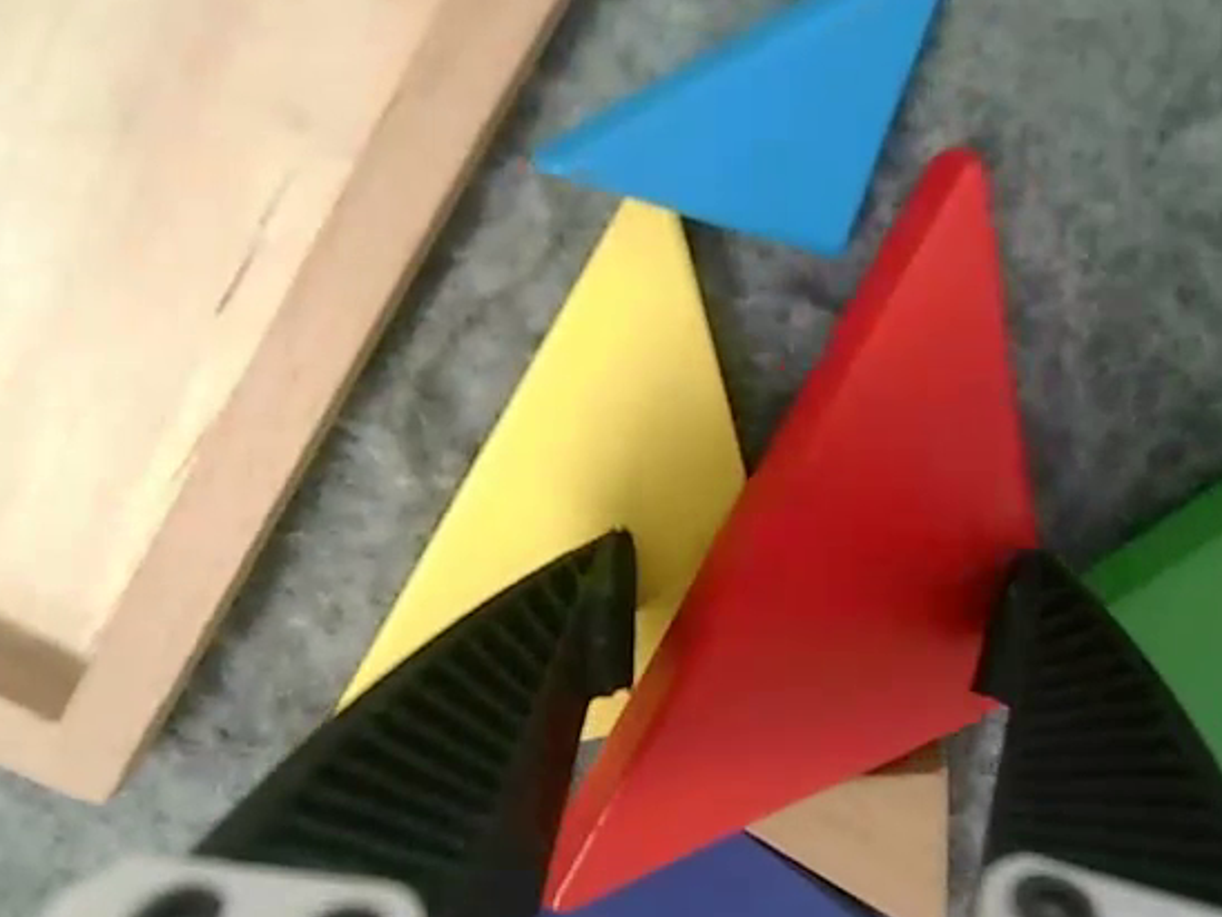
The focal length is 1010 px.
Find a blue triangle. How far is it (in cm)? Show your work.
Pixel: (777, 94)
Edges: (738, 36), (849, 232)
Size in pixels = √((849 - 738)² + (232 - 36)²) = 225 px
Real size ≈ 2.3 cm
Distance from the camera = focal length × real size / size in pixels = 1010 × 2.3 / 225 = 10.3 cm
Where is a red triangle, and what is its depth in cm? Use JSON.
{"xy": [848, 541], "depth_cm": 11.2}
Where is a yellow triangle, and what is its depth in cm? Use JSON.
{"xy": [578, 498], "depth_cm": 12.2}
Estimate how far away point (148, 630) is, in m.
0.124
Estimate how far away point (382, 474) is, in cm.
12.6
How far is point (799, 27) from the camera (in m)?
0.101
